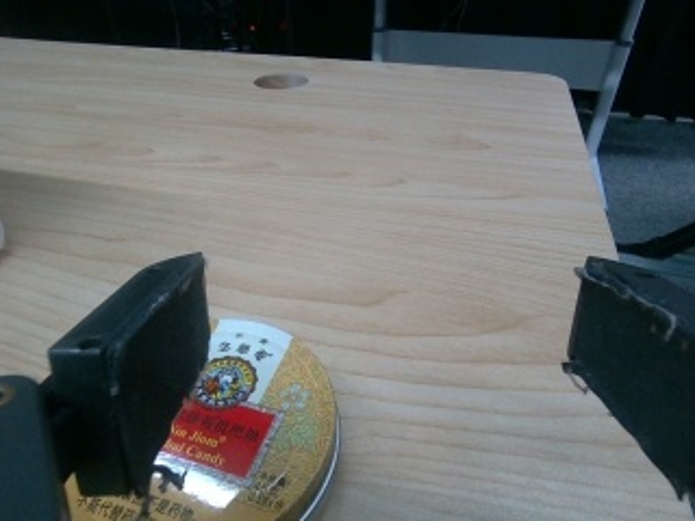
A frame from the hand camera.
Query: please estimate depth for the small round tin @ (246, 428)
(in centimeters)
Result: approx. 11.7 centimetres
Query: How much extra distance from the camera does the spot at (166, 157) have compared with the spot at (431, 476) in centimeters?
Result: approx. 16.5 centimetres
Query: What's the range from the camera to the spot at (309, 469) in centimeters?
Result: approx. 10.9 centimetres
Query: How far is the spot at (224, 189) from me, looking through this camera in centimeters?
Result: approx. 26.2 centimetres
